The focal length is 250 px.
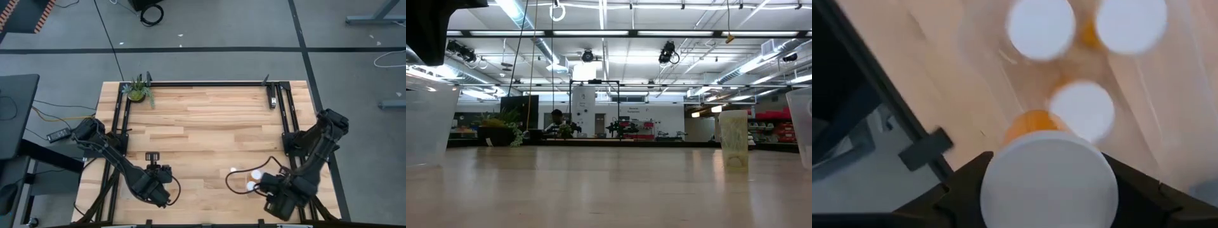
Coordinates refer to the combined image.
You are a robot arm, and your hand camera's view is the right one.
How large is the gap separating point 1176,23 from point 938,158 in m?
0.269

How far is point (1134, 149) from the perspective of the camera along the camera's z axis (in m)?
0.252

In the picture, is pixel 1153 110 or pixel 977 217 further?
pixel 1153 110

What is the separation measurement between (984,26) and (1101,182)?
19.3cm

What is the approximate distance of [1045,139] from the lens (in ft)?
0.264

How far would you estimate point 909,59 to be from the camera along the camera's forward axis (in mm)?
246

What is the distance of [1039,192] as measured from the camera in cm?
8.3

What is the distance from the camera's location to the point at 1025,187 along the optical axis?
83 mm

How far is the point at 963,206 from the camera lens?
6.5 cm

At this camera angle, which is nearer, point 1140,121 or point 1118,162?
point 1118,162

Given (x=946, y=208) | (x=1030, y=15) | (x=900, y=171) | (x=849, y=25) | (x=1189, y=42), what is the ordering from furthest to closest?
1. (x=900, y=171)
2. (x=849, y=25)
3. (x=1189, y=42)
4. (x=1030, y=15)
5. (x=946, y=208)

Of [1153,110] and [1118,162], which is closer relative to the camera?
[1118,162]

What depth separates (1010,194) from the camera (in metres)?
0.083

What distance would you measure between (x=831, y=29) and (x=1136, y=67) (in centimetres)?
30.2

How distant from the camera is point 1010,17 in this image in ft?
0.523

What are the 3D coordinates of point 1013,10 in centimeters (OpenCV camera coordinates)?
(-0.1, -6.6, 15.8)

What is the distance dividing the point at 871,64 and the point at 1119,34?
231mm

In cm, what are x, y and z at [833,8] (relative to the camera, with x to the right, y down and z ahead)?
(-17.2, -10.1, 23.9)

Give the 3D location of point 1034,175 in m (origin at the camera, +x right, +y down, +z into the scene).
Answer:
(0.006, 0.021, 0.082)

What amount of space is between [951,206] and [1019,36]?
0.414 feet

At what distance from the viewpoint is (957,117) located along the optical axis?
25.8 centimetres

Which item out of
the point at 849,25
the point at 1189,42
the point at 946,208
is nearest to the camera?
the point at 946,208

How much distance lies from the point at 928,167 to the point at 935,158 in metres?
0.020
